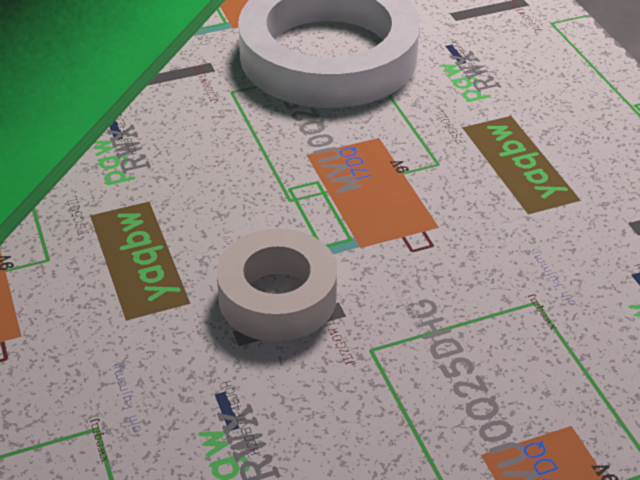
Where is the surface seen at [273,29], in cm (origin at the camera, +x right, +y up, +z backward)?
(-2.9, 13.1, -70.1)

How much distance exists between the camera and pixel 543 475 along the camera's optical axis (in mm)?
470

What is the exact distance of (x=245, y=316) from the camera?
0.52 m

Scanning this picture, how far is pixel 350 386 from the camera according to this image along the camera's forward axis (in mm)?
505

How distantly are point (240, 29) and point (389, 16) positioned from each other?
0.301ft

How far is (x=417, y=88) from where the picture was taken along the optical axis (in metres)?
0.67

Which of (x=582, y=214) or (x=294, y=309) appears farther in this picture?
(x=582, y=214)

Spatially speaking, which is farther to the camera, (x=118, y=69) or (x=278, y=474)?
(x=118, y=69)

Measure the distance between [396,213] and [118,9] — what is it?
24.5 centimetres

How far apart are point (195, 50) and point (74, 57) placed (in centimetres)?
7.5

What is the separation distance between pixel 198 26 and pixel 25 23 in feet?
0.35

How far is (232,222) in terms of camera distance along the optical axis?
583mm

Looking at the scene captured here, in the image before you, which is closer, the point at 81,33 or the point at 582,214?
the point at 582,214

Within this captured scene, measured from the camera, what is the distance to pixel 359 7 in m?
0.71

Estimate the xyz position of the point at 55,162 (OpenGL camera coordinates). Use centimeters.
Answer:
(-14.1, 4.1, -60.0)

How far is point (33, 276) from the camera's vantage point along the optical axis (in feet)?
1.82

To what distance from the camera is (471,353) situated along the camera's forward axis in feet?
1.70

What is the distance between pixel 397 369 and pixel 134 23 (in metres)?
0.31

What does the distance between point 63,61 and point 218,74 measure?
92 mm

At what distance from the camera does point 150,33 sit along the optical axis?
0.69 meters

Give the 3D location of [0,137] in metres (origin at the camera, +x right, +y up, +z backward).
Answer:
(-0.175, 0.056, -0.615)

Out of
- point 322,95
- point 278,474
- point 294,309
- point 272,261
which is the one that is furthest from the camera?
point 322,95

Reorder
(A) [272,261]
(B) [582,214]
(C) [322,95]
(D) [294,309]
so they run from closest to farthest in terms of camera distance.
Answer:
(D) [294,309] → (A) [272,261] → (B) [582,214] → (C) [322,95]
